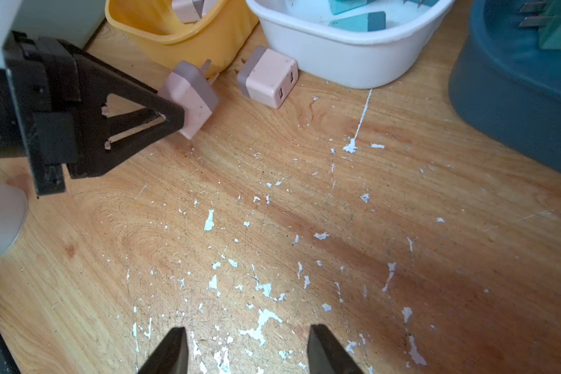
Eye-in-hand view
(1) In which direction and by how much should the end effector translate sideways to align with the white bin at (355,59)?
Solution: right 3.1 inches
(2) Would the white bin at (355,59) remain out ahead of the end effector after it moves 9 inches forward?
Solution: no
(3) how much up/down does the arm need to go, in the gripper frame, to face the white bin at (355,59) straight on
Solution: up 3.8 inches
